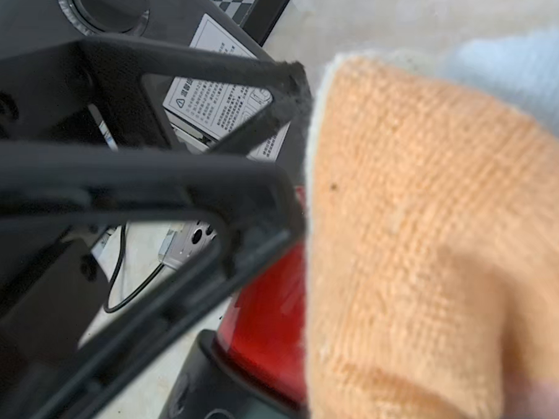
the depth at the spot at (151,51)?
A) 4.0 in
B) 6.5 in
B)
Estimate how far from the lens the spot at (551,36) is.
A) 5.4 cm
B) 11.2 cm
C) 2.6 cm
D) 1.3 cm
A)
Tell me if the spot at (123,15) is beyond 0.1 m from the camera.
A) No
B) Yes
B)
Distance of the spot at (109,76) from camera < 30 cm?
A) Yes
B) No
A)
